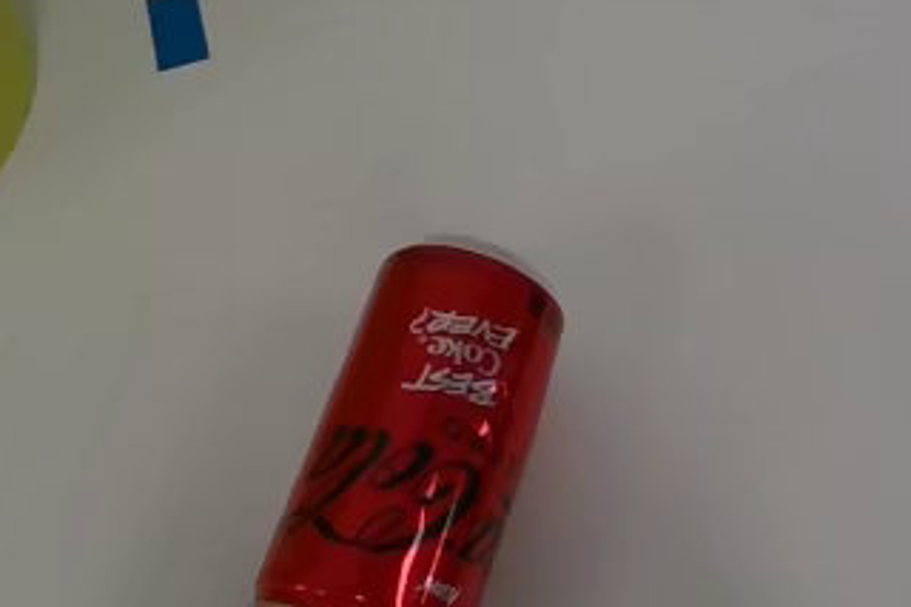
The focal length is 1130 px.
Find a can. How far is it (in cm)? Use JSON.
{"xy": [391, 540], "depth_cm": 25.0}
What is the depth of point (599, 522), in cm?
30.1
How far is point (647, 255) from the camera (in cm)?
34.1
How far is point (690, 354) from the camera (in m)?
0.32
